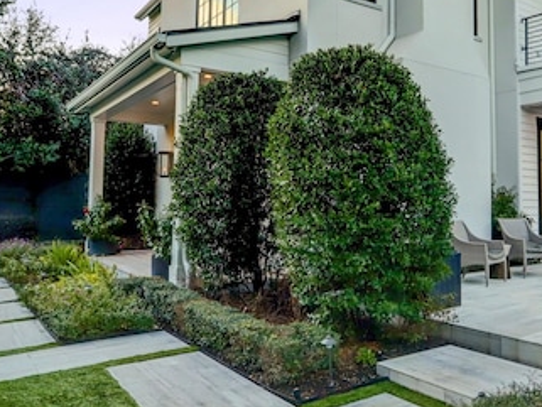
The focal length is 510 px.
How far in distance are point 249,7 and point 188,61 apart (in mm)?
2351

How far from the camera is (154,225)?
8261 mm

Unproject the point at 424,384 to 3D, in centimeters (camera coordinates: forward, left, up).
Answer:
(387, -120, -140)

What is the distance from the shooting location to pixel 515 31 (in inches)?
361

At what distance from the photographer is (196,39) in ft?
22.5

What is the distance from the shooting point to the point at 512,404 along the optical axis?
2.62 m

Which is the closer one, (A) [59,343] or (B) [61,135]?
(A) [59,343]

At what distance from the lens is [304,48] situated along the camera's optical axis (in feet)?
23.9

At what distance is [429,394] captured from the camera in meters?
3.80

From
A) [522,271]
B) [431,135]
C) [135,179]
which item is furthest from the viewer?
[135,179]

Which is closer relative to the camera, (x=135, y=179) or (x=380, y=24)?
(x=380, y=24)

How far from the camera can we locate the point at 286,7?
7696 mm

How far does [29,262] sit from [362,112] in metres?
7.48

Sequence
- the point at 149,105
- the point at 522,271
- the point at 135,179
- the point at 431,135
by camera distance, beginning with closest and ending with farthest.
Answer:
1. the point at 431,135
2. the point at 522,271
3. the point at 149,105
4. the point at 135,179

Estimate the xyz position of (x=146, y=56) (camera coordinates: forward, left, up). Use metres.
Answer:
(7.80, 1.78, 2.17)

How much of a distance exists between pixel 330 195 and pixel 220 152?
2.27 metres

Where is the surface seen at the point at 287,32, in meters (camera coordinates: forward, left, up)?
(7.35, -0.26, 2.49)

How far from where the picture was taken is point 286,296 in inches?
244

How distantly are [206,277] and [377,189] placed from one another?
296 cm

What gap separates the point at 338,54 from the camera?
4818 millimetres

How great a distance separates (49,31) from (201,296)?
45.4 feet

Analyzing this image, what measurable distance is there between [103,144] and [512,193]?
364 inches

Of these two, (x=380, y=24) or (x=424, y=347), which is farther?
(x=380, y=24)
